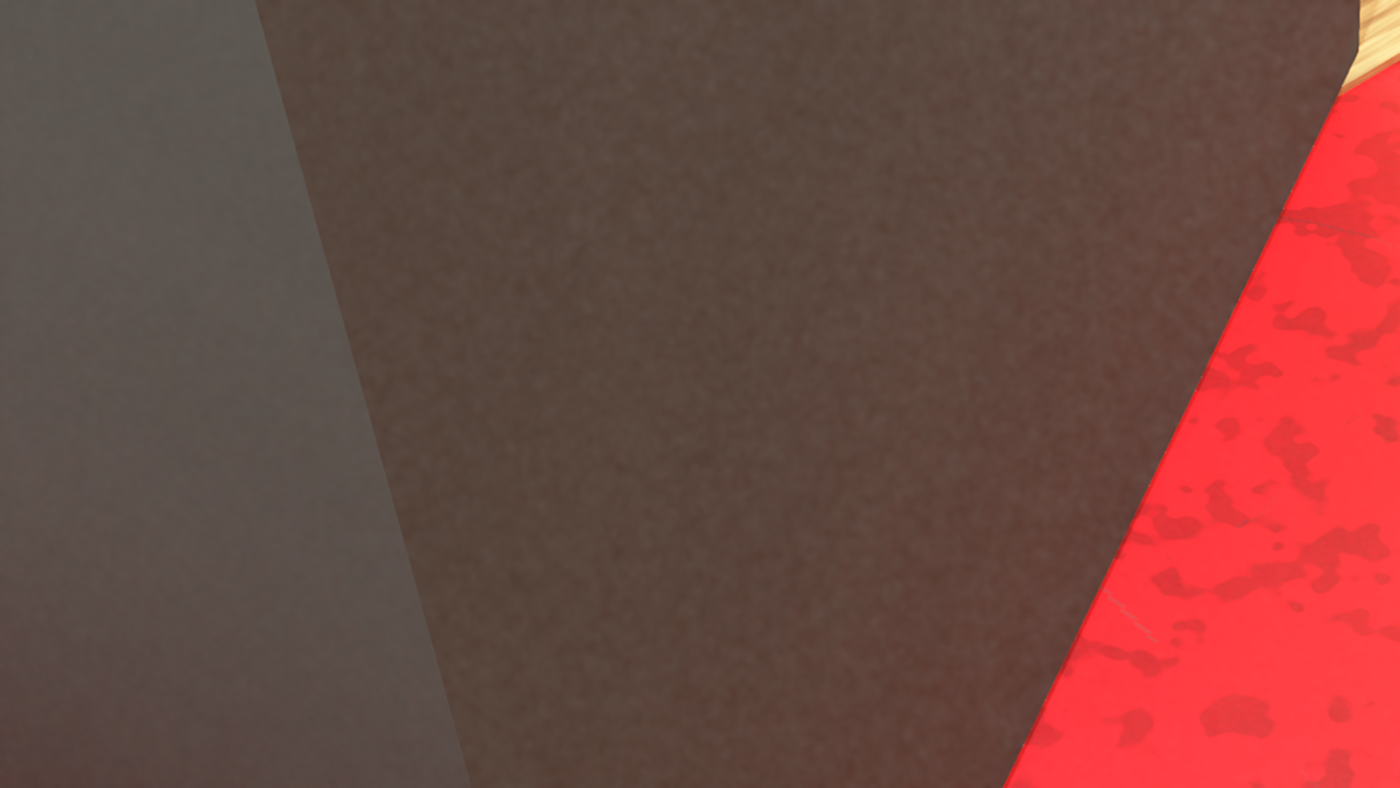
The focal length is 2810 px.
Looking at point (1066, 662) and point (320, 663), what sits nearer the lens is point (320, 663).
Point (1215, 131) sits 379 mm from the camera.
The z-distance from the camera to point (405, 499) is 196 mm.
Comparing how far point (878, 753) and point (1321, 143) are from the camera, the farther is point (1321, 143).
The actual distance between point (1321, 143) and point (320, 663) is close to 265 mm.
